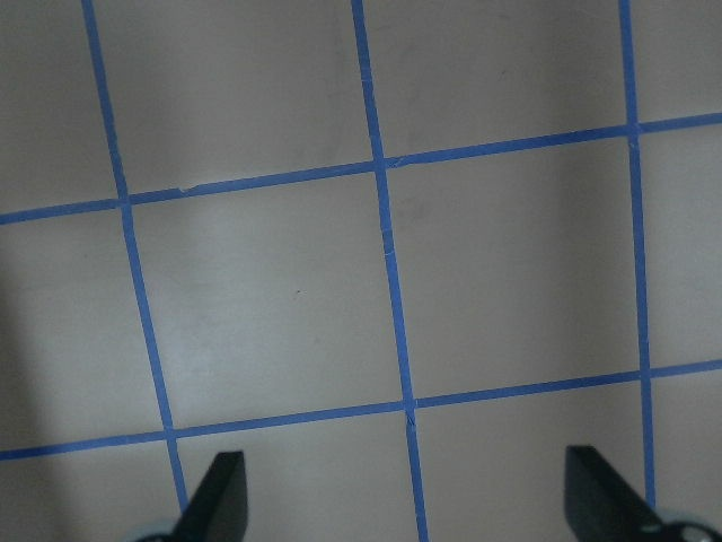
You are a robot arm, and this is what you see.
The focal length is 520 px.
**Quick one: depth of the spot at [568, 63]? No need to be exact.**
approx. 19 inches

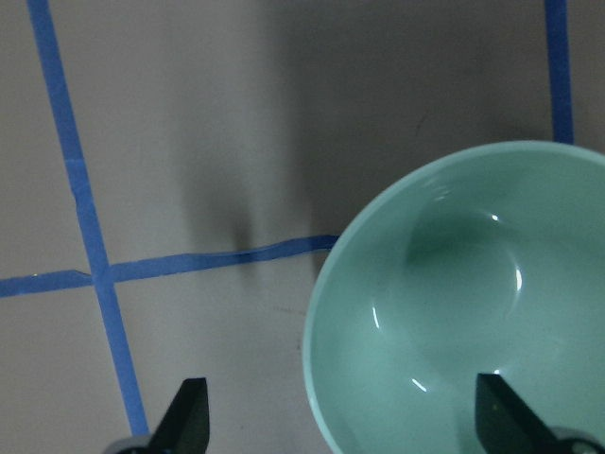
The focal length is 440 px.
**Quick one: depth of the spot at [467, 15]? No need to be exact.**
approx. 8 inches

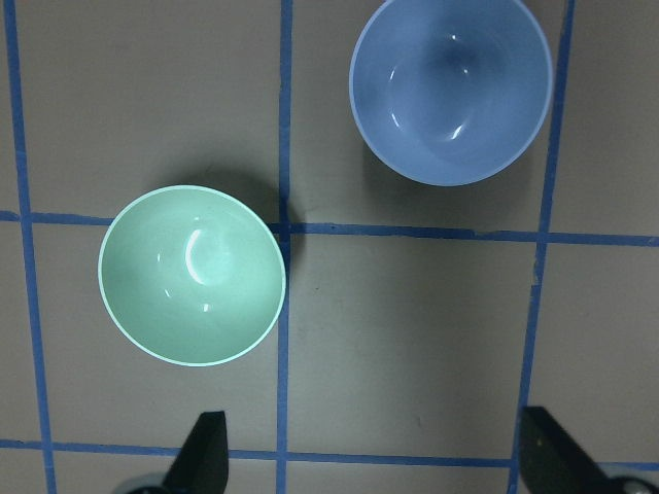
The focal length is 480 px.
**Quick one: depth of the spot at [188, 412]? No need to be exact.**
approx. 19 inches

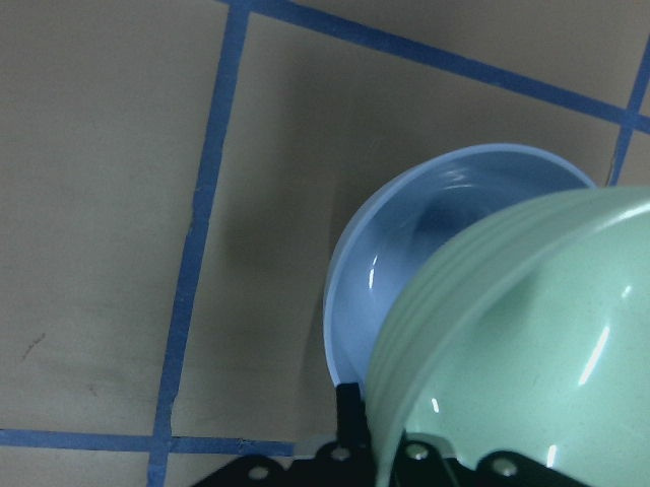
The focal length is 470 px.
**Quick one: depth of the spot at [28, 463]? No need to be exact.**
approx. 10 inches

